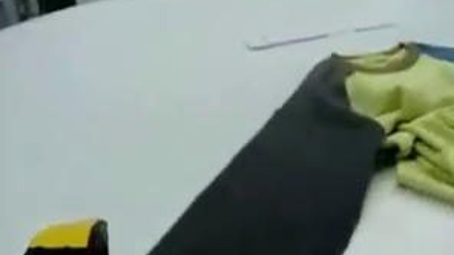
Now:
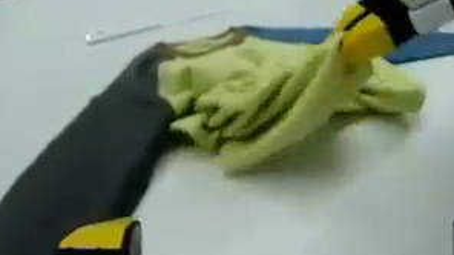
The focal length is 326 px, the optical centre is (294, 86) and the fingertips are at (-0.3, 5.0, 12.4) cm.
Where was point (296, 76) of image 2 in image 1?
out of view
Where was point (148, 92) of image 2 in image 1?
[345, 109]
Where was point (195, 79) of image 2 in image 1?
[405, 100]
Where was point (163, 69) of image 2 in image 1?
[355, 85]
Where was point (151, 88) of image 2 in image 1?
[344, 104]
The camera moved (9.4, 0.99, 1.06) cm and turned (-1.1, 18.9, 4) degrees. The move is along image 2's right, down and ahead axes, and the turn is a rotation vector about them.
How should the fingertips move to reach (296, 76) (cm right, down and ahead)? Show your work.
Same point in image 1: out of view, so can't triangulate
Depth ~ 25.2 cm
Right of the camera = (x - centre x) * depth / focal length = (296 - 294) * 25.2 / 326 = 0.2 cm
Down from the camera = (y - centre y) * depth / focal length = (76 - 86) * 25.2 / 326 = -0.8 cm
Offset = (right, down, depth) - fingertips = (0.2, -0.8, 25.2) - (-0.3, 5.0, 12.4) = (0.5, -5.8, 12.8) cm
Between the fingers? no
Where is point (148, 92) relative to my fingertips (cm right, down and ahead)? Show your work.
Same point in image 1: (345, 109)
Lens distortion: too large to triangulate
Depth ~ 30.6 cm
Right of the camera ~ -14.8 cm
Down from the camera ~ 0.6 cm
Offset = (right, down, depth) - fingertips = (-14.8, 0.6, 30.6) - (-0.3, 5.0, 12.4) = (-14.5, -4.4, 18.2) cm
Between the fingers? no
